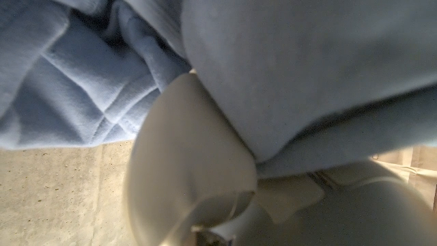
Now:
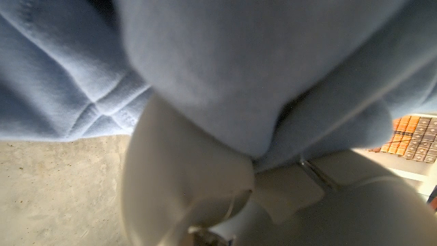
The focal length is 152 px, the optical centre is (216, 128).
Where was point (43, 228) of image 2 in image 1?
out of view
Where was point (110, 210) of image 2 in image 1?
out of view
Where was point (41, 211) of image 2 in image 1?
out of view
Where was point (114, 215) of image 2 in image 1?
out of view
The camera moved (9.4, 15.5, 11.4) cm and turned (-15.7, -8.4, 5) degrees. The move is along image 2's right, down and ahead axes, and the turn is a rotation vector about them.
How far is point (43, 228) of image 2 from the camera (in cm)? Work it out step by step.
Match in image 1: out of view, so can't triangulate
Estimated depth ≈ 69.6 cm
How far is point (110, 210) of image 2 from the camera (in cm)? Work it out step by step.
Match in image 1: out of view, so can't triangulate
Estimated depth ≈ 97.0 cm
